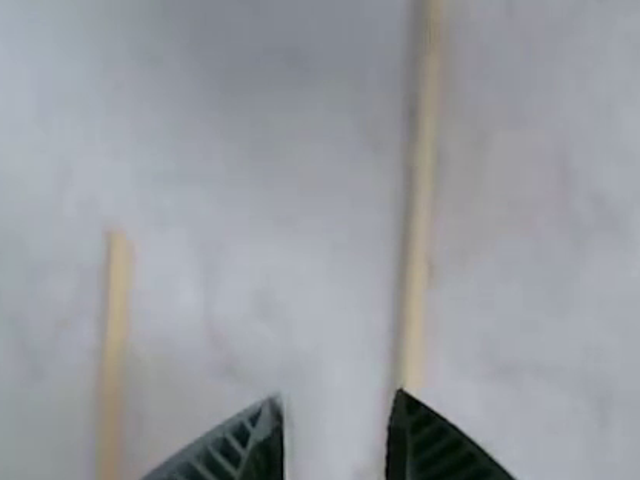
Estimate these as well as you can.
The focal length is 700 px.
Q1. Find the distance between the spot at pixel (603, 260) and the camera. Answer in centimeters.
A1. Seen from the camera, the spot at pixel (603, 260) lies at a depth of 15.6 centimeters.

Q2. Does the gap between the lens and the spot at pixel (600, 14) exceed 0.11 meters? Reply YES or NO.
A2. YES

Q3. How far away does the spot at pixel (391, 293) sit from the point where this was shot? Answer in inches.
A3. The depth of the spot at pixel (391, 293) is 6.4 inches.

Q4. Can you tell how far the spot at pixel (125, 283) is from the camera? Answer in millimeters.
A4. The distance between the lens and the spot at pixel (125, 283) is 172 millimeters.

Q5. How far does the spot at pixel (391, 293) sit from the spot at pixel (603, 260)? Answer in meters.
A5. The spot at pixel (603, 260) and the spot at pixel (391, 293) are 0.047 meters apart.

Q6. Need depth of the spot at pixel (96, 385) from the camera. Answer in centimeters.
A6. Seen from the camera, the spot at pixel (96, 385) lies at a depth of 17.1 centimeters.

